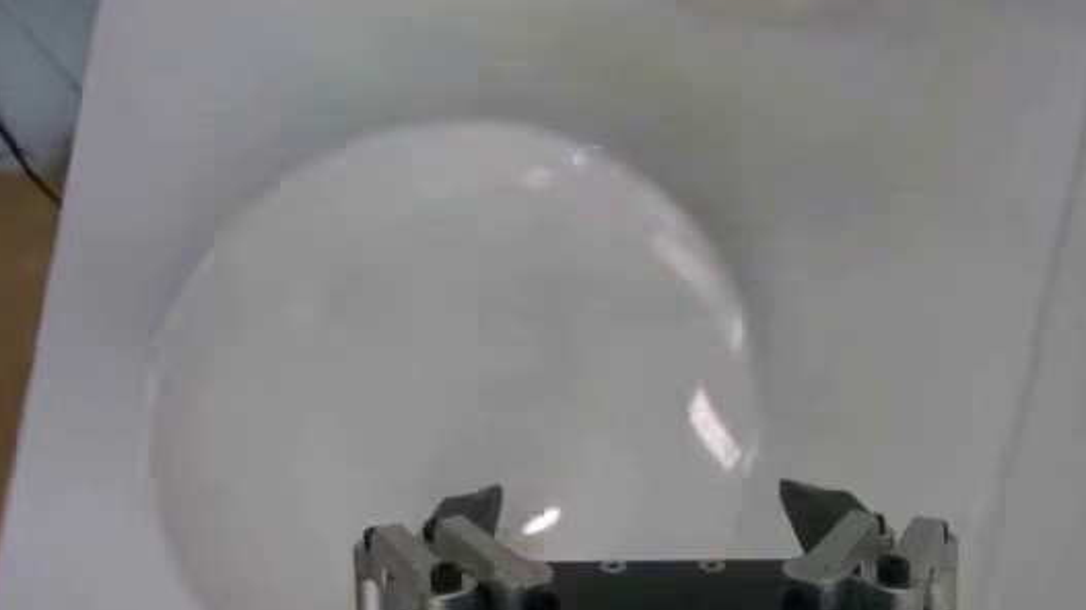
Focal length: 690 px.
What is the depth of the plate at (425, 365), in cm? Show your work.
Real span ≈ 30.3 cm
Edges: (155, 475), (730, 284)
Span in the image = √((730 - 155)² + (475 - 284)²) = 606 px
Distance from the camera = focal length × real span / span in the image = 690 × 30.3 / 606 = 34.5 cm
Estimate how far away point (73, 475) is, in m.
0.319
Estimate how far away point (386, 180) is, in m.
0.333
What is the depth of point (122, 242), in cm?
31.6
